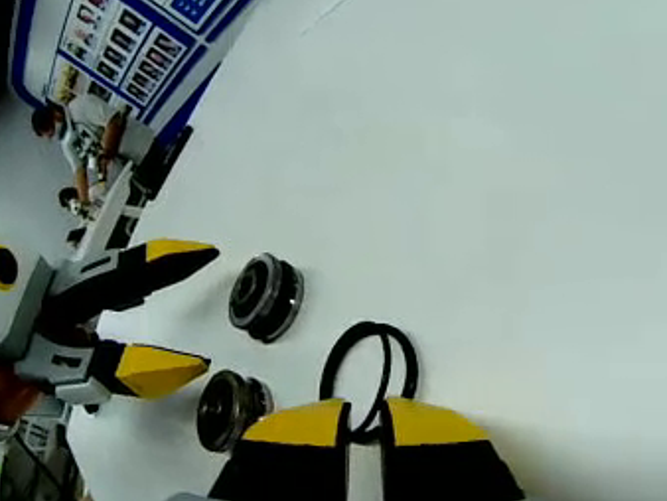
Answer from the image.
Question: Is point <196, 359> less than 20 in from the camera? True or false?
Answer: True

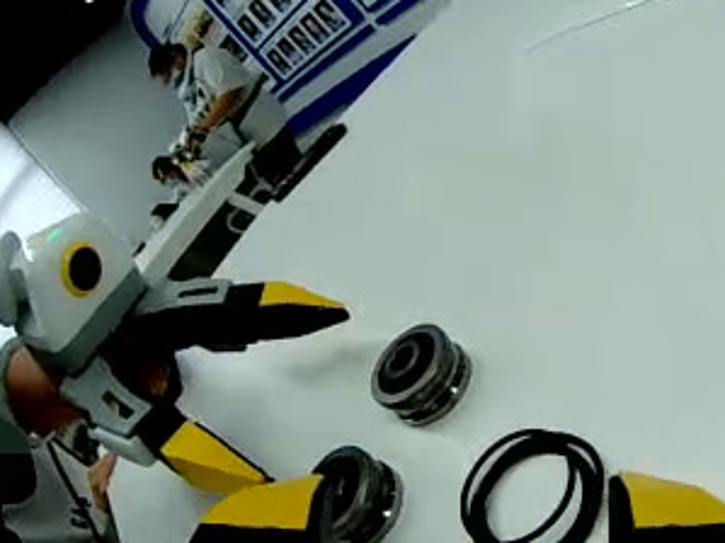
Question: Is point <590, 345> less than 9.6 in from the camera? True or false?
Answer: True

